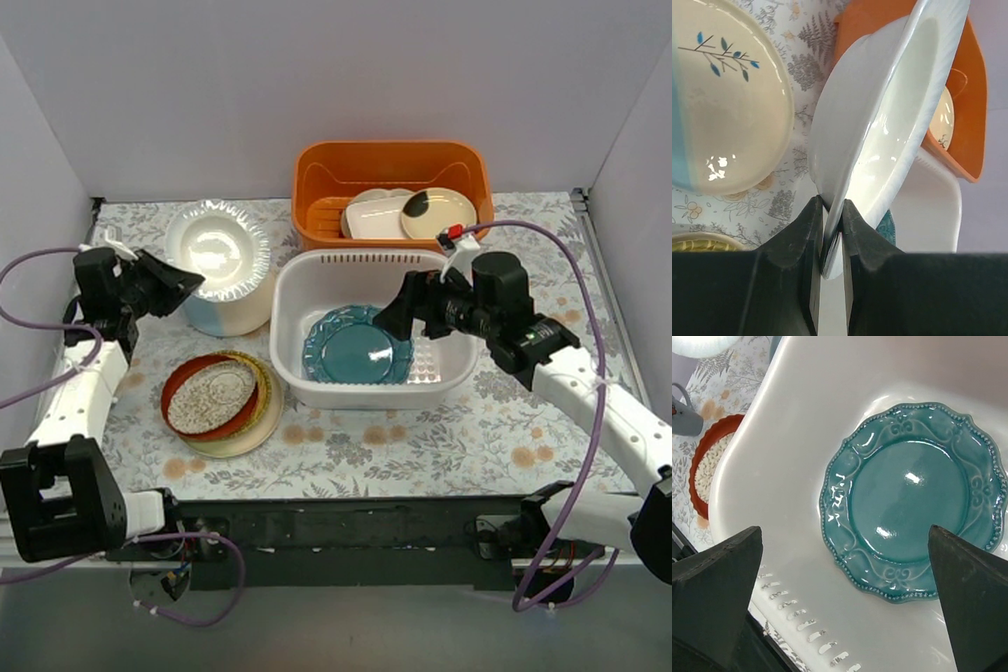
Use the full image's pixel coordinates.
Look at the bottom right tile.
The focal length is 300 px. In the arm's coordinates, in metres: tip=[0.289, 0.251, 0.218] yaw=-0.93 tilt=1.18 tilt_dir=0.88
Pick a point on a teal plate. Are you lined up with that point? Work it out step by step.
Teal plate: at (915, 499)
Where the gripper would land if lowered vertically: (939, 553)
Offset right in the picture: about -0.012 m
Offset up in the picture: about 0.053 m
Picture right, in the arm's axes = (cos(yaw), sin(yaw)) = (cos(-0.93), sin(-0.93)) = (0.598, -0.802)
Picture up, in the arm's axes = (-sin(yaw), cos(yaw)) = (0.802, 0.598)
Move = offset right * picture right + offset up * picture up = -0.012 * (0.598, -0.802) + 0.053 * (0.802, 0.598) = (0.035, 0.041) m
New position = tip + move = (0.289, 0.251) + (0.035, 0.041) = (0.324, 0.292) m
Length of the move = sqrt(0.035^2 + 0.041^2) = 0.054 m
Lined up (within 0.02 m)? 0.054 >= 0.02, so no
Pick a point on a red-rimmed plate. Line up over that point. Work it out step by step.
Red-rimmed plate: at (709, 466)
Where the gripper would land if lowered vertically: (939, 553)
Offset right in the picture: about -0.353 m
Offset up in the picture: about 0.146 m
Picture right, in the arm's axes = (cos(yaw), sin(yaw)) = (cos(-0.93), sin(-0.93)) = (0.598, -0.802)
Picture up, in the arm's axes = (-sin(yaw), cos(yaw)) = (0.802, 0.598)
Move = offset right * picture right + offset up * picture up = -0.353 * (0.598, -0.802) + 0.146 * (0.802, 0.598) = (-0.094, 0.370) m
New position = tip + move = (0.289, 0.251) + (-0.094, 0.370) = (0.195, 0.621) m
Length of the move = sqrt((-0.094)^2 + 0.370^2) = 0.382 m
Already lined up (within 0.02 m)? 0.382 >= 0.02, so no
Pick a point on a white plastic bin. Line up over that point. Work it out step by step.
White plastic bin: at (780, 424)
Where the gripper would land if lowered vertically: (939, 553)
Offset right in the picture: about -0.134 m
Offset up in the picture: about 0.136 m
Picture right, in the arm's axes = (cos(yaw), sin(yaw)) = (cos(-0.93), sin(-0.93)) = (0.598, -0.802)
Picture up, in the arm's axes = (-sin(yaw), cos(yaw)) = (0.802, 0.598)
Move = offset right * picture right + offset up * picture up = -0.134 * (0.598, -0.802) + 0.136 * (0.802, 0.598) = (0.029, 0.189) m
New position = tip + move = (0.289, 0.251) + (0.029, 0.189) = (0.318, 0.440) m
Length of the move = sqrt(0.029^2 + 0.189^2) = 0.191 m
Already lined up (within 0.02 m)? 0.191 >= 0.02, so no
